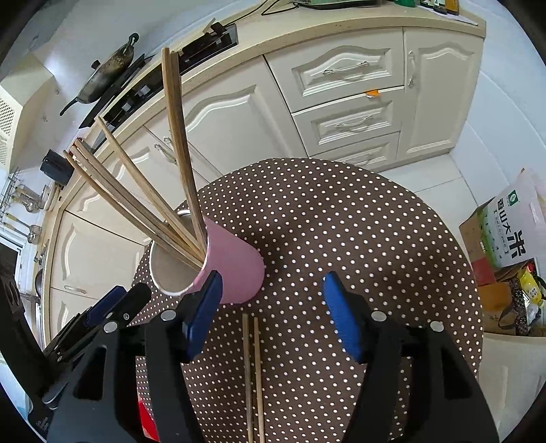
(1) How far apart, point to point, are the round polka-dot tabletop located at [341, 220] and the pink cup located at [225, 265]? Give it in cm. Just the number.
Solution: 14.1
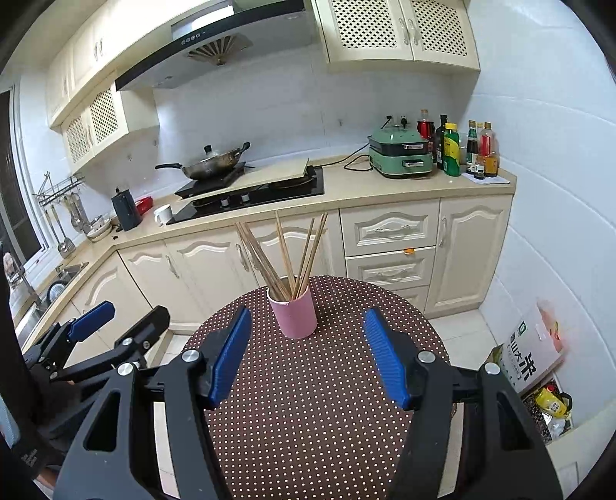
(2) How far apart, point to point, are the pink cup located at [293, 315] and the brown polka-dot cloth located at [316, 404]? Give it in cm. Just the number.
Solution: 16.7
